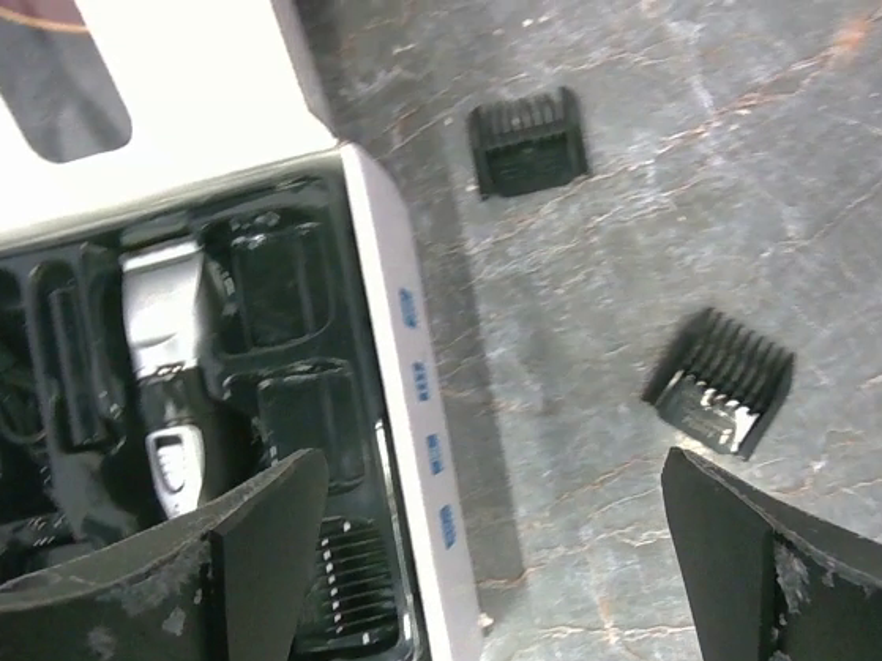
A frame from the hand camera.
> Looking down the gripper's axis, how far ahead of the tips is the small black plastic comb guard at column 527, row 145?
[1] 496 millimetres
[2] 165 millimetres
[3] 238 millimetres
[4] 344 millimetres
2
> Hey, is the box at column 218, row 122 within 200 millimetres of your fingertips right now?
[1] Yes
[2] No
1
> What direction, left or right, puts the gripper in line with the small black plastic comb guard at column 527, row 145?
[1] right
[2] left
1
